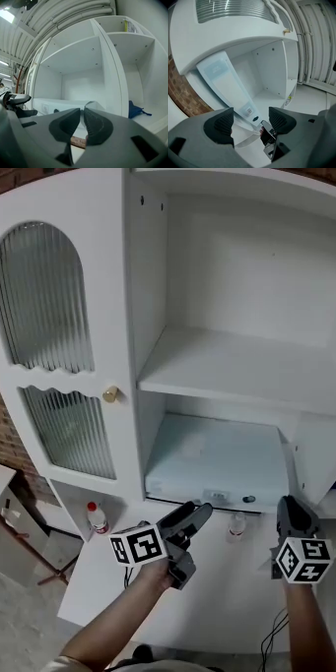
Seen from the camera, the spot at pixel (63, 42) lies at a depth of 39 centimetres.
The distance from the spot at pixel (47, 53) to the spot at pixel (63, 42) is 21 centimetres.
Relative to the camera, the spot at pixel (86, 65) sits at a depth of 33 centimetres.
In terms of distance to the camera, between the spot at pixel (69, 57) and the spot at pixel (75, 74) the larger belongs to the spot at pixel (75, 74).
The vector from the spot at pixel (56, 89) to the spot at pixel (43, 54) has a length of 30 centimetres.
Measured point to point, the spot at pixel (86, 65) and the spot at pixel (75, 74) are 13 centimetres apart.
The spot at pixel (47, 53) has a depth from the camera of 30 centimetres.
